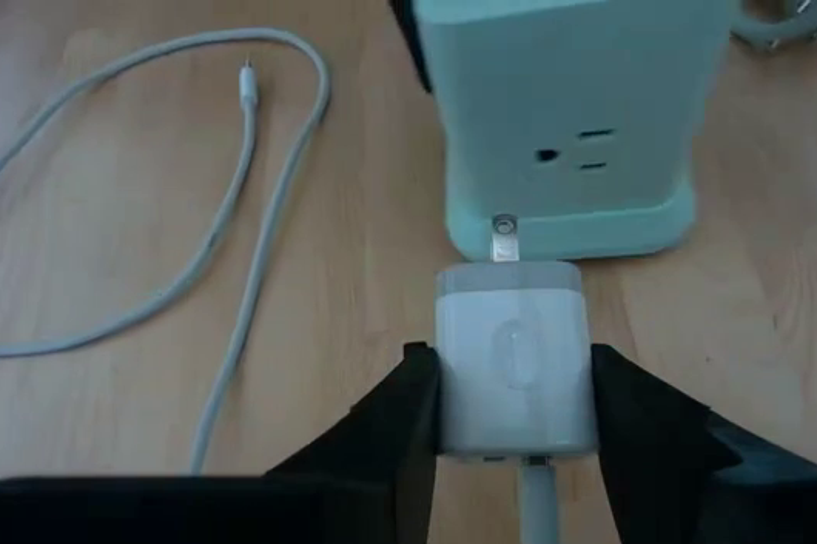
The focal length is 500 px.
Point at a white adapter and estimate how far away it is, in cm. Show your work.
Pixel: (514, 341)
Endpoints: (511, 262), (520, 457)
Apparent size = √((520 - 511)² + (457 - 262)²) = 195 px
Actual size ≈ 3.9 cm
Distance = focal length · actual size / apparent size = 500 · 3.9 / 195 = 10.0 cm
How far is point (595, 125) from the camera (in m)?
0.12
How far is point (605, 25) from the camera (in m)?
0.10
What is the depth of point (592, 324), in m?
0.16
